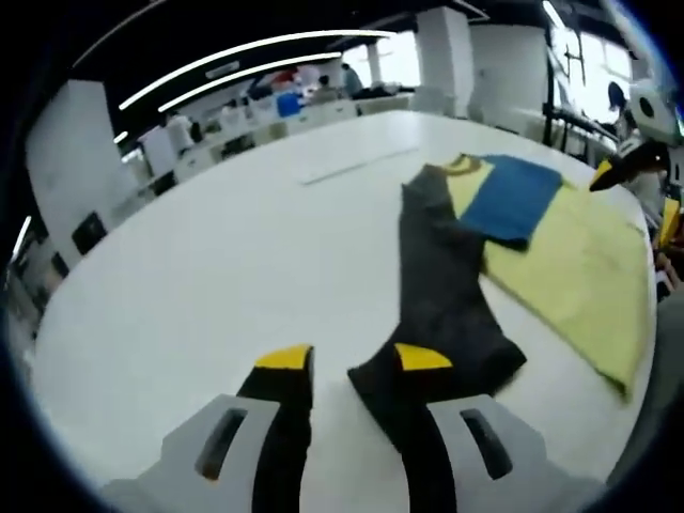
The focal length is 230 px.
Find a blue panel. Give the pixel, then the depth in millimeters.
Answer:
(514, 198), 255 millimeters

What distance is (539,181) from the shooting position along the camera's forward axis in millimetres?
283

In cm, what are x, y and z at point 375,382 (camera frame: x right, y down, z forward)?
(1.5, 8.0, 12.3)

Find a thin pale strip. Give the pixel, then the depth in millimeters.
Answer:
[347,166], 433 millimeters

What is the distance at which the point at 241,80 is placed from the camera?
3.931 m

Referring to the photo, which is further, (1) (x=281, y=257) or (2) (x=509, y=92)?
(2) (x=509, y=92)

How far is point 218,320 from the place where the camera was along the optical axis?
188 mm

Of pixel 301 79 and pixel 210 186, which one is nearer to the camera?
pixel 210 186

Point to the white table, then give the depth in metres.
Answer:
(213, 277), 0.240 metres

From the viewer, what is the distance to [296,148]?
2.170 ft

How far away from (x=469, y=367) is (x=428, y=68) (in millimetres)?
5049

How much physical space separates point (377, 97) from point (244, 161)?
7.193ft

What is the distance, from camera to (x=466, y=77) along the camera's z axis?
2.766 meters

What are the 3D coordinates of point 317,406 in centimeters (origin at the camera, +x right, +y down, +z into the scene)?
(-2.1, 10.0, 12.2)

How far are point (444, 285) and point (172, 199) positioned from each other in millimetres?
856

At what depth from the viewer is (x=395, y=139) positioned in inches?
21.92

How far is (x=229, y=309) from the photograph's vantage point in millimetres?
197

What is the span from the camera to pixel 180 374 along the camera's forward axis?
0.141 m

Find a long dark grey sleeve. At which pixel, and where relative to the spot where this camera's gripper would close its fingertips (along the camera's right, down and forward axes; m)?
(438, 277), offset (0.075, -0.030, 0.054)

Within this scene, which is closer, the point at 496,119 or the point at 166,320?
the point at 166,320

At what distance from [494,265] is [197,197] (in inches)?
27.01
